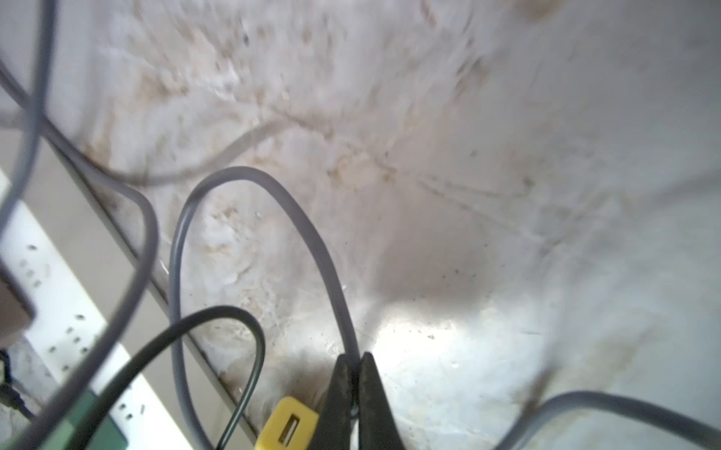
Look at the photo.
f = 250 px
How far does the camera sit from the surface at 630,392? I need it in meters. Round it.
0.10 metres
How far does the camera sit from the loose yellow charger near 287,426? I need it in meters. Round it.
0.11 metres
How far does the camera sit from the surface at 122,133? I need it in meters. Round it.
0.14 metres
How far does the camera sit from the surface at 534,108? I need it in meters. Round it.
0.09 metres
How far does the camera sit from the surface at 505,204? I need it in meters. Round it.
0.10 metres
